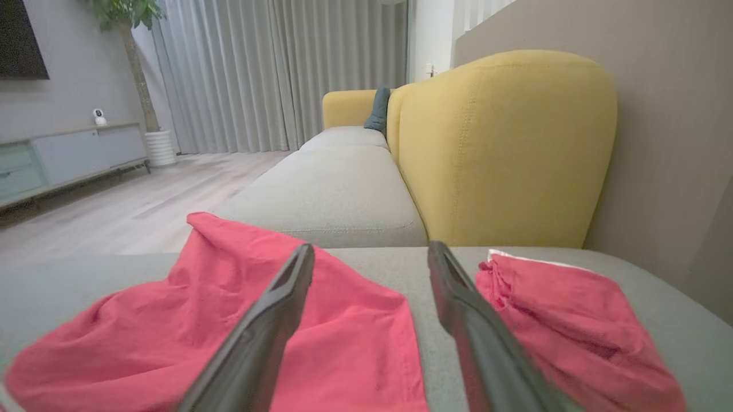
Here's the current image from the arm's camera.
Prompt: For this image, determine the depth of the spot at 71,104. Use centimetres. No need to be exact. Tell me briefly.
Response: Somewhere near 226 centimeters.

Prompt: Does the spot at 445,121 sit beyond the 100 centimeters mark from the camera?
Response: no

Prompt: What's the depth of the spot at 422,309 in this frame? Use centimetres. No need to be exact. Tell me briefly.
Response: It's 31 centimeters away.

